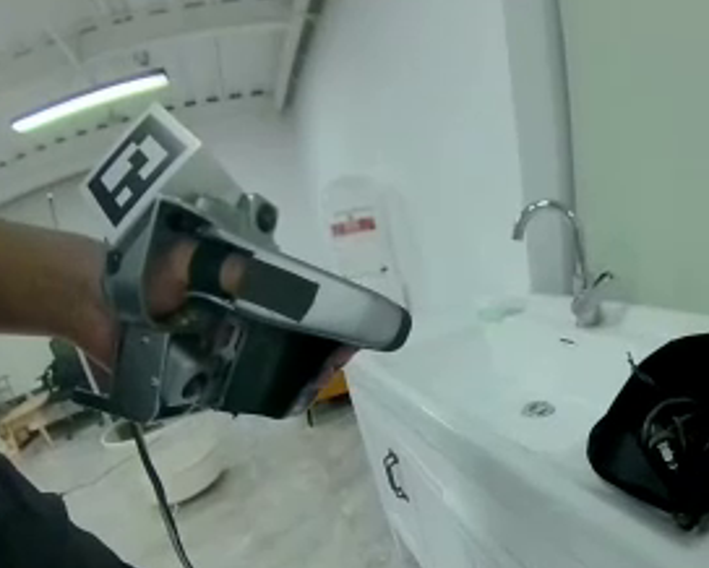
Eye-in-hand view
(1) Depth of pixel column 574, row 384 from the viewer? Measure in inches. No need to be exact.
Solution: 26 inches
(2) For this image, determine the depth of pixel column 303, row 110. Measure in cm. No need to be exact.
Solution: 371 centimetres
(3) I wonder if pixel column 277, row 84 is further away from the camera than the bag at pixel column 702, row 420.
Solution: yes
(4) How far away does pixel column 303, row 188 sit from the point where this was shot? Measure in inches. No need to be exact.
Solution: 176 inches
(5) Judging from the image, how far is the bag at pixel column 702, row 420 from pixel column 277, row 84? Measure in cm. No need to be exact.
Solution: 442 centimetres
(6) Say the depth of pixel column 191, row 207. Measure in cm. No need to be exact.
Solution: 21 centimetres
